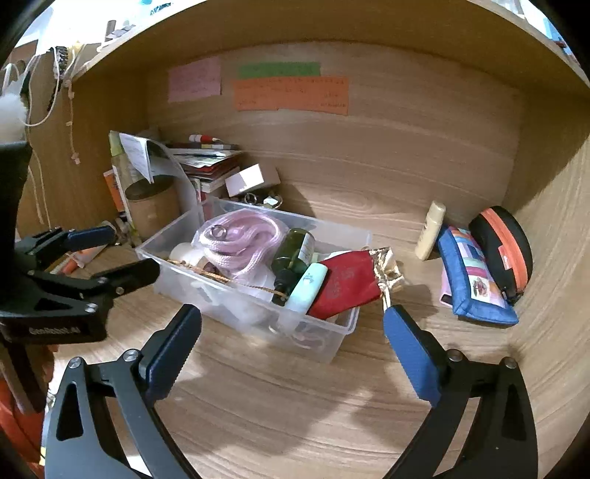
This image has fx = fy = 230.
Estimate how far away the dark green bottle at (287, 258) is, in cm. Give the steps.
Physical size ≈ 3.7 cm
Opposite edges: (276, 253), (307, 268)
Size in pixels = √((307 - 276)² + (268 - 253)²) = 34 px
Distance = focal length · physical size / size in pixels = 230 · 3.7 / 34 = 25.0 cm
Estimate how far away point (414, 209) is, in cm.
36.2
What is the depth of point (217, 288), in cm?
19.9
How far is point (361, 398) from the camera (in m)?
0.176
